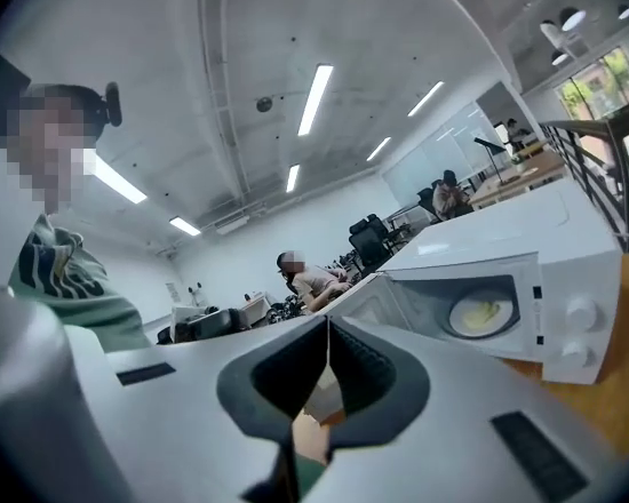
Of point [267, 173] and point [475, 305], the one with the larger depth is point [267, 173].
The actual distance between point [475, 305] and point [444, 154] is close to 18.5 feet.
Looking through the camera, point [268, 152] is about 11.9 feet away.
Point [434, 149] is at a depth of 13.0 feet.
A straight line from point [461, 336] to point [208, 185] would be 15.0 feet long.
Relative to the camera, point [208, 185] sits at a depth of 11.5 feet.
